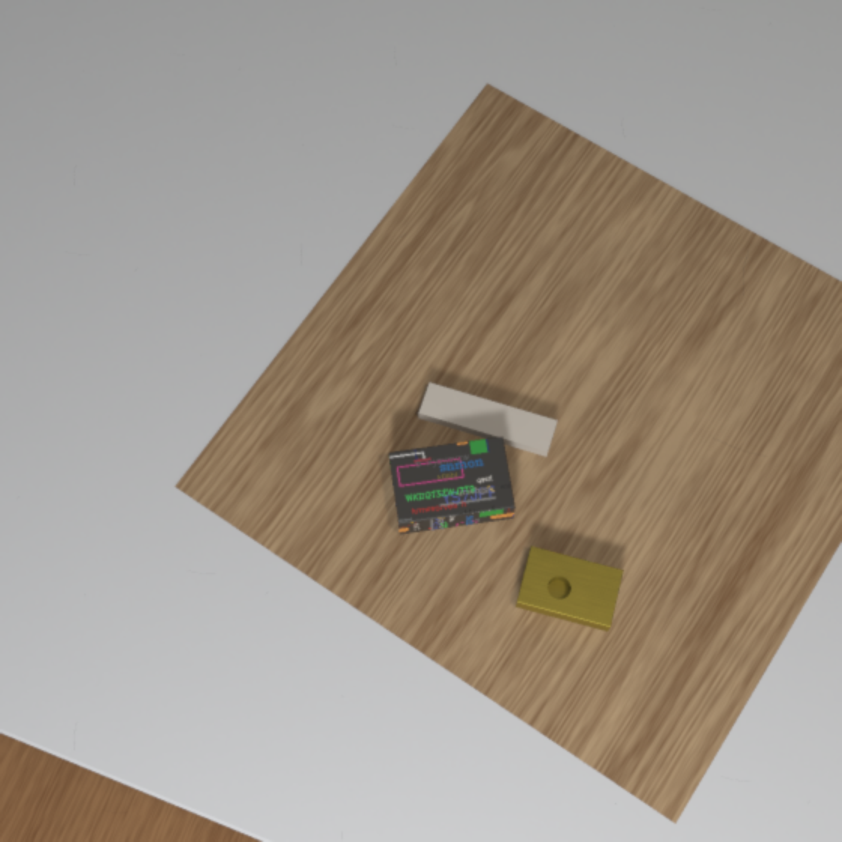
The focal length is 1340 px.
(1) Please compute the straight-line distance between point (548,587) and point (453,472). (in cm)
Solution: 10.0 centimeters
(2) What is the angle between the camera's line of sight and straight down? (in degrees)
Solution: 21 degrees
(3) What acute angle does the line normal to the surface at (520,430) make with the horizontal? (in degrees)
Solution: 90 degrees
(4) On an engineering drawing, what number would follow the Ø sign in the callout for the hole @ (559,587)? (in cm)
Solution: 1.6 centimeters
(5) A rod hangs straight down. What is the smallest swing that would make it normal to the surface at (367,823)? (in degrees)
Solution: 0 degrees
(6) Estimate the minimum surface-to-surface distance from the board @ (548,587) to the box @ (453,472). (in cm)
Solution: 2.6 centimeters
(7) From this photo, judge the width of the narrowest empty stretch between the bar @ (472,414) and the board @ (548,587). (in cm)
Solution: 7.0 centimeters
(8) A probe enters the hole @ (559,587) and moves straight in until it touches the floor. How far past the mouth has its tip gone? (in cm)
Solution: 1.2 centimeters
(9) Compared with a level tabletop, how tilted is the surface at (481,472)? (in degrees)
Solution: 0 degrees
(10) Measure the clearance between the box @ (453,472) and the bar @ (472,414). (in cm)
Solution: 0.5 centimeters
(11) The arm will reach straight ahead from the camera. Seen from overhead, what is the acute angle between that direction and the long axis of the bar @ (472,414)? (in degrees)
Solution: 70 degrees
